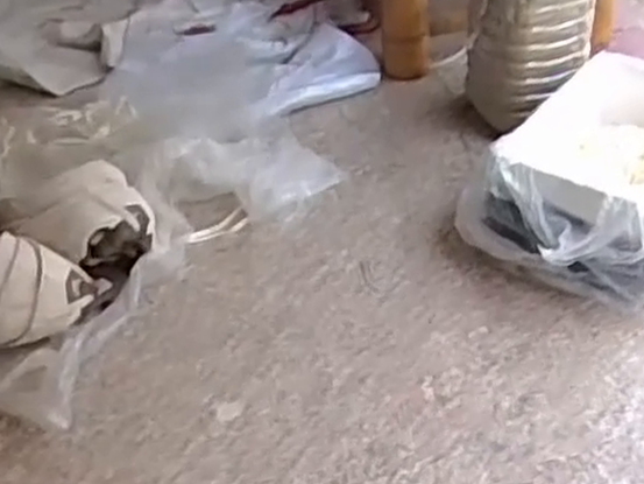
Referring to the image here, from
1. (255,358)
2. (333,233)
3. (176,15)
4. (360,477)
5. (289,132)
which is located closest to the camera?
(360,477)

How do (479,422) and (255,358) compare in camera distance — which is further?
(255,358)

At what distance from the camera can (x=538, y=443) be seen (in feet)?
3.26

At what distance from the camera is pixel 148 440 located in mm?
1071

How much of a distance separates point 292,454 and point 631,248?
470 millimetres

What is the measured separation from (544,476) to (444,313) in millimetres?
278

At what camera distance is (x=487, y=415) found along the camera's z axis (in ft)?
3.39

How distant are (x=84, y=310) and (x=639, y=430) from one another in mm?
722

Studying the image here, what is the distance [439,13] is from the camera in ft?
6.30

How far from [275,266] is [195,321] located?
146 millimetres

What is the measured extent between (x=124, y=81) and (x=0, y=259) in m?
0.63

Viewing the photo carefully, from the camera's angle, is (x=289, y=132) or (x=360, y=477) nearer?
(x=360, y=477)

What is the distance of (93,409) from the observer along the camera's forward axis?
1110mm

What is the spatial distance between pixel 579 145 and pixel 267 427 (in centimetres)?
57.3

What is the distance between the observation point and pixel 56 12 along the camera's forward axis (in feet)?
6.32

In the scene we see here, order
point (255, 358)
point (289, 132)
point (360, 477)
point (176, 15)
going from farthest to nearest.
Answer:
point (176, 15)
point (289, 132)
point (255, 358)
point (360, 477)

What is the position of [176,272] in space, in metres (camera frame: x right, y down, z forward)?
(-0.207, 0.043, 1.285)

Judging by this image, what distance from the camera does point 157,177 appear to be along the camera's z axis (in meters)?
1.36

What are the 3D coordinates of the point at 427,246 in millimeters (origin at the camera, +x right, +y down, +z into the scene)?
(155, 7, 1280)

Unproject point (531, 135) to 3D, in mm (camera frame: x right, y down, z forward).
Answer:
(291, -147, 1204)

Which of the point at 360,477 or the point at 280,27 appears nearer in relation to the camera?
the point at 360,477

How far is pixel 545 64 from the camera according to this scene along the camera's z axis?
54.78 inches

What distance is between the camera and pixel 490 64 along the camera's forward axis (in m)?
1.43
